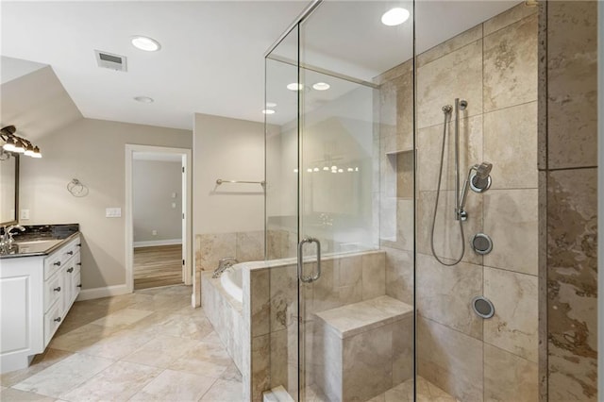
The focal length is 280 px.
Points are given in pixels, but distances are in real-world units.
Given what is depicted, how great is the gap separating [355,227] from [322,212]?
1.02 ft

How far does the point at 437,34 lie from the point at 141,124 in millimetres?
3779

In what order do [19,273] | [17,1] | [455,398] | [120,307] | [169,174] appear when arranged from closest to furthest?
[17,1], [455,398], [19,273], [120,307], [169,174]

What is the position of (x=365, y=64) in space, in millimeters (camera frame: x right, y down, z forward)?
(473, -1013, 2080)

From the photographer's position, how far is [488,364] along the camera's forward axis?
5.47 feet

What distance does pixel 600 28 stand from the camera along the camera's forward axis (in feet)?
1.20

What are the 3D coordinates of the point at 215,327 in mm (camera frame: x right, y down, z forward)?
(-872, 1282, 2828)

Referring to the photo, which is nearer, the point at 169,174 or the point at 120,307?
the point at 120,307

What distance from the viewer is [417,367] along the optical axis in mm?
2076

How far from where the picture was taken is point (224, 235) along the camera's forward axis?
3.55m

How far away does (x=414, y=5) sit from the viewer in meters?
1.57

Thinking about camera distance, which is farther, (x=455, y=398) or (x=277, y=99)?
(x=277, y=99)

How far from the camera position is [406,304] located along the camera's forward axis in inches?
80.4

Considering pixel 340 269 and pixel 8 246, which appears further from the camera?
pixel 8 246

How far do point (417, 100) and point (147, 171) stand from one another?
23.2 feet

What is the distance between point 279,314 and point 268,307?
0.31 feet

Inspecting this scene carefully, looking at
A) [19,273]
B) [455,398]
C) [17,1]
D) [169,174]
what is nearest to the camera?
[17,1]

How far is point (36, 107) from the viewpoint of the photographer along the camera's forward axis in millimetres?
2666

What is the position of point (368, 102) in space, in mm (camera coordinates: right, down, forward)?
(517, -766, 2174)

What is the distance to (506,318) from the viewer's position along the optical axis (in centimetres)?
159

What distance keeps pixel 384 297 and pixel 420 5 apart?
1.94 meters

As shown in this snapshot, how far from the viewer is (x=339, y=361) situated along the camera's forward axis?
5.66 feet

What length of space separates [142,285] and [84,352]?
1.81m
